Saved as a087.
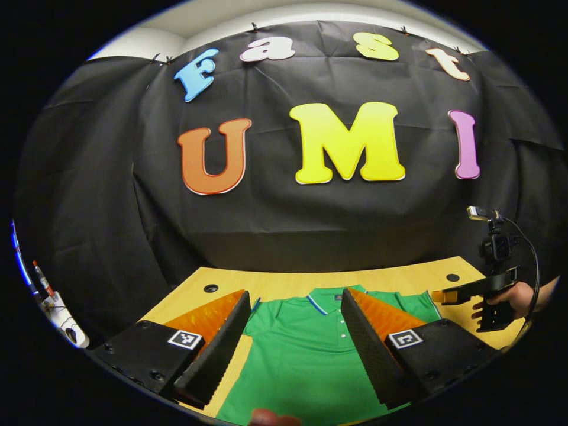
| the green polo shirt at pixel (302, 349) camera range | 28.7 centimeters. |
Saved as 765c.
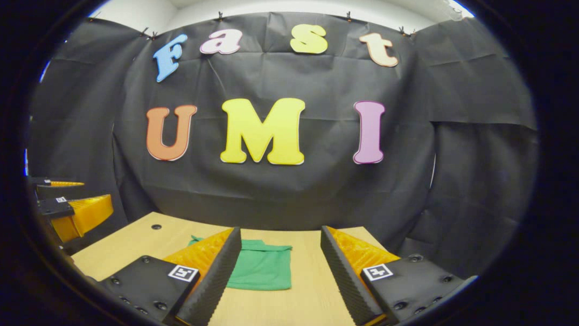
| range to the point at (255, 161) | 70.5 centimeters. |
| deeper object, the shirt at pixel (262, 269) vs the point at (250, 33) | The point at (250, 33). |
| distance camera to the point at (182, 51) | 58.0 centimeters. |
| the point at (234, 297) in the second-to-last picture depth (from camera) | 12.7 centimeters. |
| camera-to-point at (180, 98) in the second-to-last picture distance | 59.7 centimeters. |
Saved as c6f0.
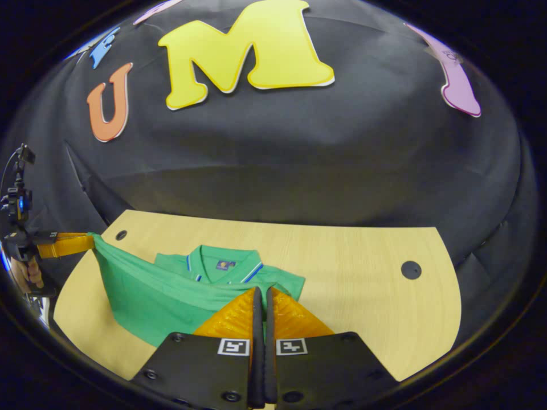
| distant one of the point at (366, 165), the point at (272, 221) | The point at (272, 221). |
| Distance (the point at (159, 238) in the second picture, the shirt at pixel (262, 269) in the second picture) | 46.4 centimeters. |
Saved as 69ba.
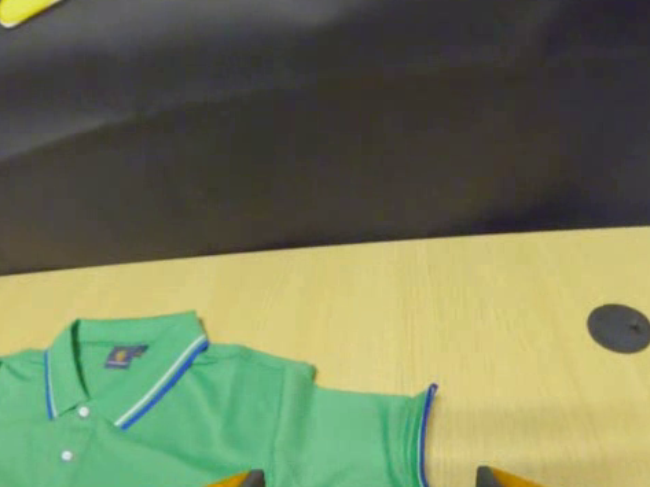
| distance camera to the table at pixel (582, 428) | 21.2 centimeters. |
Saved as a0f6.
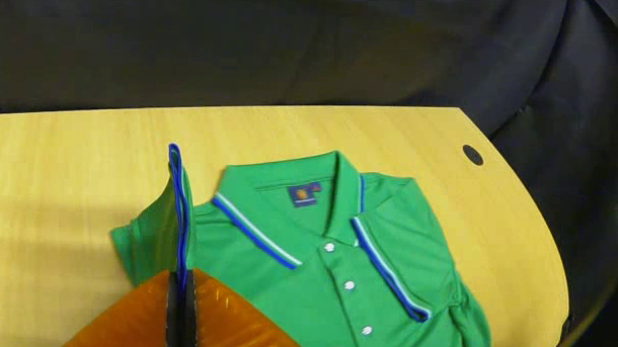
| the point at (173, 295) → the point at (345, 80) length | 39.9 centimeters. |
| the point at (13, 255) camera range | 15.5 centimeters. |
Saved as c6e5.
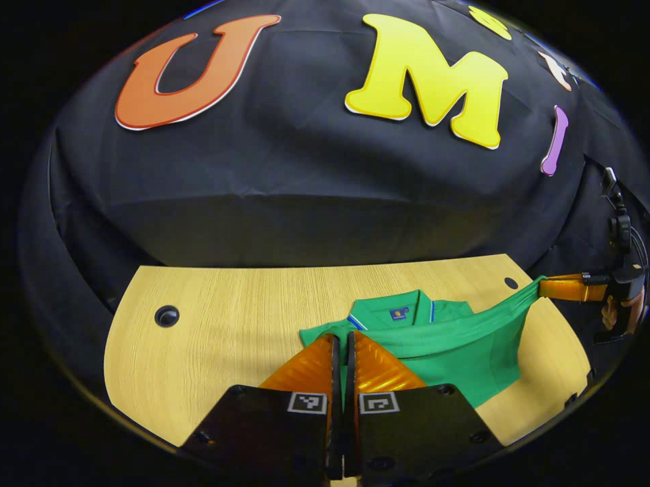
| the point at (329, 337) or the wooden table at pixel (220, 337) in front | The point at (329, 337). |
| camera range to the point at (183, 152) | 26.4 centimeters. |
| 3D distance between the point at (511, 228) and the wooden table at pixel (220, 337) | 78.8 centimeters. |
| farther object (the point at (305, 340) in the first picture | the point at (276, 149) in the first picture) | The point at (276, 149) in the first picture. |
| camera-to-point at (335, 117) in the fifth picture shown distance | 45.6 centimeters. |
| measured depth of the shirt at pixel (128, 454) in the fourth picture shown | 25.2 centimeters. |
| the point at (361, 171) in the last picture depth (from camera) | 33.2 centimeters. |
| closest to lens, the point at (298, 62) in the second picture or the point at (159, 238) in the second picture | The point at (159, 238) in the second picture. |
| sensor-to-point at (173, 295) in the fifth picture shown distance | 11.0 centimeters. |
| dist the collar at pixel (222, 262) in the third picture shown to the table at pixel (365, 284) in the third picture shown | 31.4 centimeters. |
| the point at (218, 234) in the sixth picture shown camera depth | 37.1 centimeters. |
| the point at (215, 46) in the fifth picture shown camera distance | 29.8 centimeters. |
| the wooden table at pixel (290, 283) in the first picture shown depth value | 57.9 centimeters. |
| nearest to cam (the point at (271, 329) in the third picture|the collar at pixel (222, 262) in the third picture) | The point at (271, 329) in the third picture. |
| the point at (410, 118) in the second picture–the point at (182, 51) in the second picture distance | 125.9 centimeters. |
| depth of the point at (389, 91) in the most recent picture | 24.9 centimeters. |
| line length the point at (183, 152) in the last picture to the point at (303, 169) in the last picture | 20.8 centimeters. |
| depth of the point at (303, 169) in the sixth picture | 32.2 centimeters. |
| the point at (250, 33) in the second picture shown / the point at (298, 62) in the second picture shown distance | 33.4 centimeters. |
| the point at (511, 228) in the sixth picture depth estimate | 47.6 centimeters. |
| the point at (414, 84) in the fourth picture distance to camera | 33.1 centimeters. |
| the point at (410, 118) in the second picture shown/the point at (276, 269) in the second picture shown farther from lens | The point at (410, 118) in the second picture shown. |
